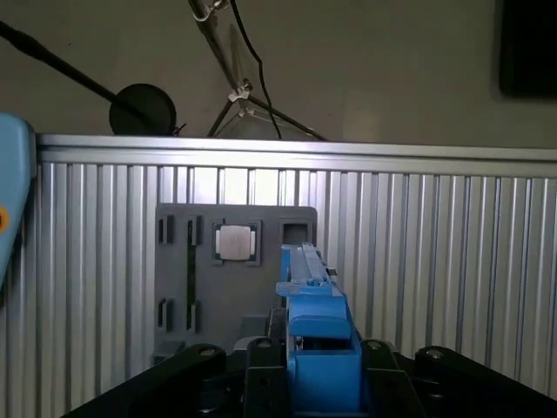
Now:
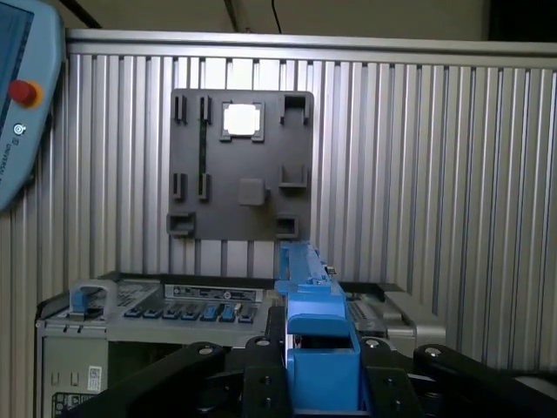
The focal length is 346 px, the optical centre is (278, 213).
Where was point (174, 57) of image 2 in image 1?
[159, 166]
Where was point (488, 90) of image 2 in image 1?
[514, 202]
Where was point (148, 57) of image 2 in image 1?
[129, 165]
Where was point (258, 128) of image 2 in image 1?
[253, 252]
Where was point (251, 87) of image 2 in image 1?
[246, 201]
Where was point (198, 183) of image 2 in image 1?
[187, 315]
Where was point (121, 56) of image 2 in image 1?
[99, 164]
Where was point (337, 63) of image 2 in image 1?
[343, 173]
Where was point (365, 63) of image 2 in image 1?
[375, 173]
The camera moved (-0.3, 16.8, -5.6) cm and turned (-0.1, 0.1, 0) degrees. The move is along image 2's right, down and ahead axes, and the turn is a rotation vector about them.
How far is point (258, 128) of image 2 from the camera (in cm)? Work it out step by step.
Same point in image 1: (253, 252)
Lens distortion: small
With the camera's turn undone = (253, 252) rotated by (0.1, -0.1, 0) degrees = (252, 251)
Parallax in y = 251 - 128 = 123 px
Pixels from centre = 251 - 213 = 38 px
Depth = (focal length × move down - pixels from centre × move ahead) / parallax = (346 × 16.8 - 38 × (-5.6)) / 123 = (5812.8 - (-212.8)) / 123 = 6025.6 / 123 = 49.0 cm
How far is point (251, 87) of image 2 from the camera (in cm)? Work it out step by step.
Same point in image 1: (246, 201)
Lens distortion: small
With the camera's turn undone = (246, 201) rotated by (0.1, -0.1, 0) degrees = (245, 200)
Parallax in y = 200 - 87 = 113 px
Pixels from centre = 200 - 213 = -13 px
Depth = (focal length × move down - pixels from centre × move ahead) / parallax = (346 × 16.8 - (-13) × (-5.6)) / 113 = (5812.8 - 72.8) / 113 = 5740 / 113 = 50.8 cm
